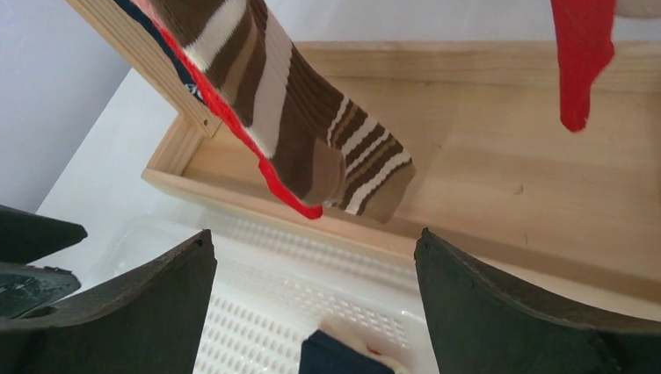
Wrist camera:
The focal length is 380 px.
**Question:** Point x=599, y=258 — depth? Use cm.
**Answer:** About 30.3 cm

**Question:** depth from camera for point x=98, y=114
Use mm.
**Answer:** About 751 mm

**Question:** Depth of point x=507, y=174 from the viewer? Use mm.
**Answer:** About 362 mm

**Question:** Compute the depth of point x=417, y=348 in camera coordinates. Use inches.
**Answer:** About 10.8 in

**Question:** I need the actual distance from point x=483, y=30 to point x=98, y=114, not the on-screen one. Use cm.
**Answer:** About 71.7 cm

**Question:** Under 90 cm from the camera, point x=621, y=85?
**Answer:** Yes

